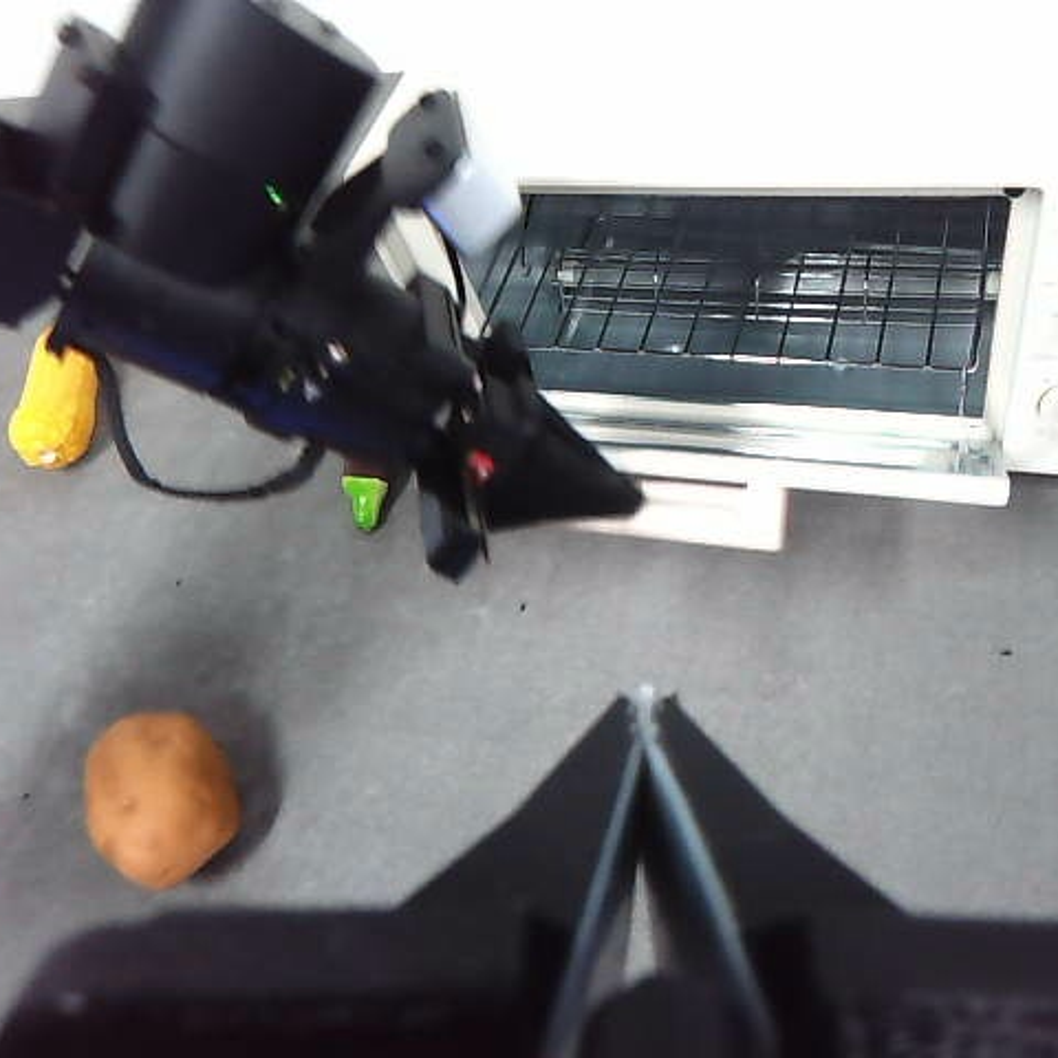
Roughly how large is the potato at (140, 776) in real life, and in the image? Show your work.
Real size: about 8.3 cm
Endpoints: (103, 729), (211, 863)
Size in pixels = sqrt((211 - 103)^2 + (863 - 729)^2) = 172 px
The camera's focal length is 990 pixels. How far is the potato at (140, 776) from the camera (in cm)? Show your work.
Depth = focal length * real size / size in pixels = 990 * 8.3 / 172 = 47.8 cm
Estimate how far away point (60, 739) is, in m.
0.540
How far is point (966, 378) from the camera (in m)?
0.520
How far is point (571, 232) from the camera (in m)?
0.610
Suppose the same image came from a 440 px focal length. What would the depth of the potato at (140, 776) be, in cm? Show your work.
Depth = focal length * real size / size in pixels = 440 * 8.3 / 172 = 21.2 cm
